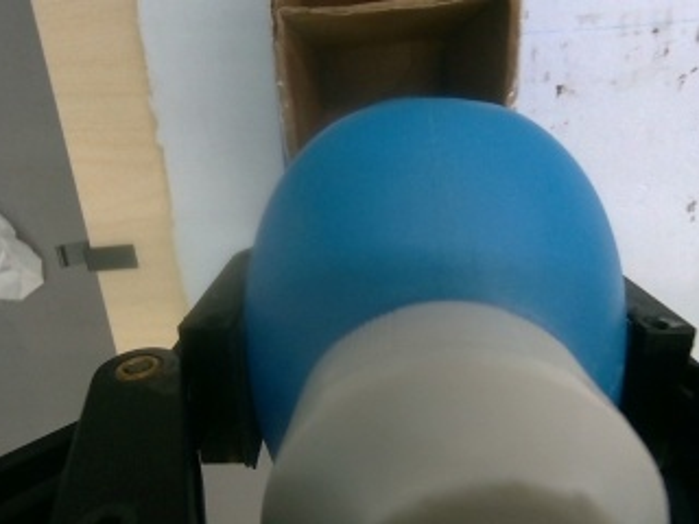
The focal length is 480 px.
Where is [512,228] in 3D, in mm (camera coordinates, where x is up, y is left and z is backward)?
(5, -24, -70)

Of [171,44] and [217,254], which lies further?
[217,254]

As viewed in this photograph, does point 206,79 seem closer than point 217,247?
Yes

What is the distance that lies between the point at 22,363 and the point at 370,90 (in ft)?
4.161

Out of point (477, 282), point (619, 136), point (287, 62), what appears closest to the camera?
point (477, 282)

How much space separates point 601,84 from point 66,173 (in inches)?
43.16

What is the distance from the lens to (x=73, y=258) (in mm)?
442

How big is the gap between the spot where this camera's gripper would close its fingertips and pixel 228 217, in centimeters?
30.5

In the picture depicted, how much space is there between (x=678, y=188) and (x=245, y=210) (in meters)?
0.345

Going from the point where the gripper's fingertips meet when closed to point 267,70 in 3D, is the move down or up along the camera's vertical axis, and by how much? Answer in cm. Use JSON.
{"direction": "up", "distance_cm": 15.1}

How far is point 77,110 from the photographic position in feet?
1.253

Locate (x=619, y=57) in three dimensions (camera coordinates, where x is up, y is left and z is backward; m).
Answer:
(0.149, -0.197, -0.336)

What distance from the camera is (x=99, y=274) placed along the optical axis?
42.6cm

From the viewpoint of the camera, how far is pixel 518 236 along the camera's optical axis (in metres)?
0.069

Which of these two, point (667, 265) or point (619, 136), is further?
point (667, 265)

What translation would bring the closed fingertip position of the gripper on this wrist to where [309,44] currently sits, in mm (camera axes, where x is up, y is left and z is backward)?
(138, 38, -172)

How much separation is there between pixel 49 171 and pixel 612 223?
1144 mm

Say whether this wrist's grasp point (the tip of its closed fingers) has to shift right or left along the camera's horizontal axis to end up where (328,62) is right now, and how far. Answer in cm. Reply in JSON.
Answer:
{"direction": "left", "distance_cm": 2.9}

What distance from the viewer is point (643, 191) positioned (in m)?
0.363

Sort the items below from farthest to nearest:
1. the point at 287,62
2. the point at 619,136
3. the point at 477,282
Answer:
the point at 619,136
the point at 287,62
the point at 477,282

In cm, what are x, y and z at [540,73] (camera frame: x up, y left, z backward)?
(13.9, -14.0, -34.2)

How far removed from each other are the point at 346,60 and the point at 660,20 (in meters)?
0.227

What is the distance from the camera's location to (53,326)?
1184mm

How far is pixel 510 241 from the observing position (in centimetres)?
6.9

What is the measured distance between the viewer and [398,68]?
0.341 metres

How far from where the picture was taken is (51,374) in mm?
1224

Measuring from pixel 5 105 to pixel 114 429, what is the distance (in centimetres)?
126.4
